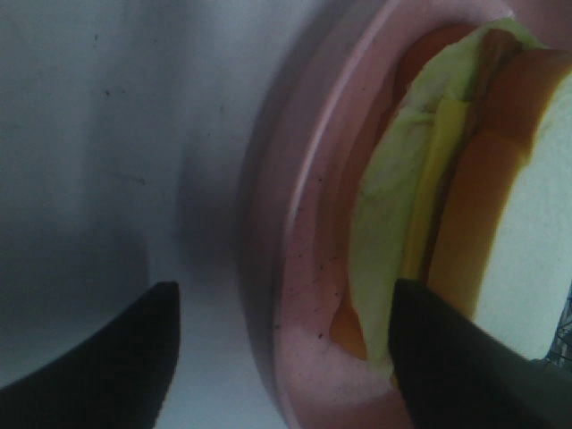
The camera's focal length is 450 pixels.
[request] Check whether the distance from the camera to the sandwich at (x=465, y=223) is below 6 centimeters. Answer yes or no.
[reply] no
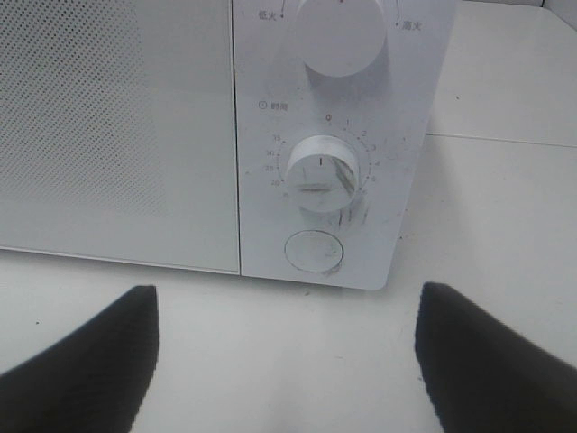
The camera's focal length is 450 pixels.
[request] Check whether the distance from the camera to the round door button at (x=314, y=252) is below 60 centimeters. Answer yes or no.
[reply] yes
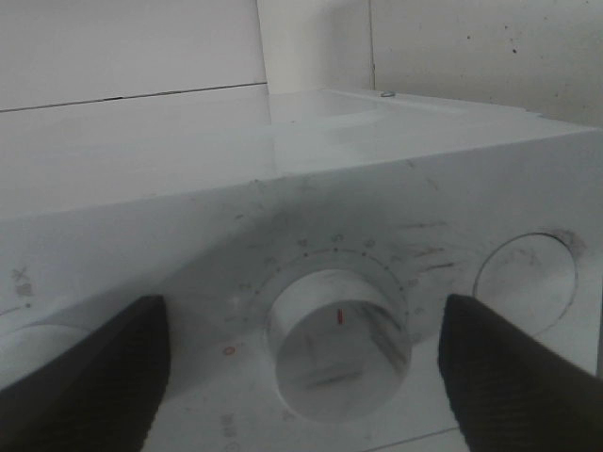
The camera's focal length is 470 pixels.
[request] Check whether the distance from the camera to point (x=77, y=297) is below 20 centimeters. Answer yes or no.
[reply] yes
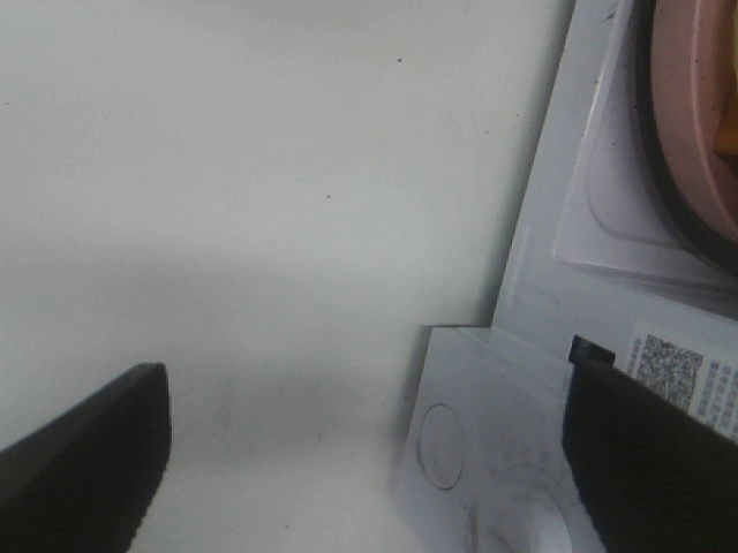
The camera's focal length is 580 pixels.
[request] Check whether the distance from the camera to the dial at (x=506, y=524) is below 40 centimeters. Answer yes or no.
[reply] yes
